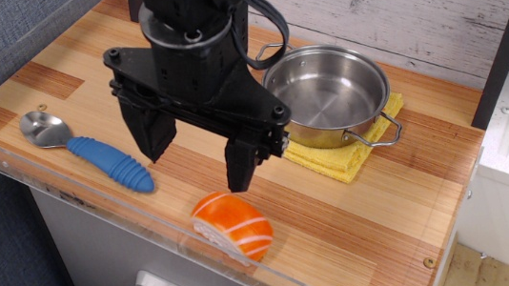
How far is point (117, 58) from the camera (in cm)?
29.6
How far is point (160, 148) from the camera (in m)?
0.34
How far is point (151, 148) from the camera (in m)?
0.33
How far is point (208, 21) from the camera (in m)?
0.24
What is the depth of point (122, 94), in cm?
30.0
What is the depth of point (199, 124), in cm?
30.0
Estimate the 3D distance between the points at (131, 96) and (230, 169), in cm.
6.3
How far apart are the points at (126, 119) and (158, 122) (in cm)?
2.0
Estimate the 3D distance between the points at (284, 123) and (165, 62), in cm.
6.2
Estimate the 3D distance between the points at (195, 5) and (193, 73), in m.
0.04
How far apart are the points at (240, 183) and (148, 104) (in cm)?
6.4
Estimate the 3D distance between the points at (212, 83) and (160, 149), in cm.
8.5
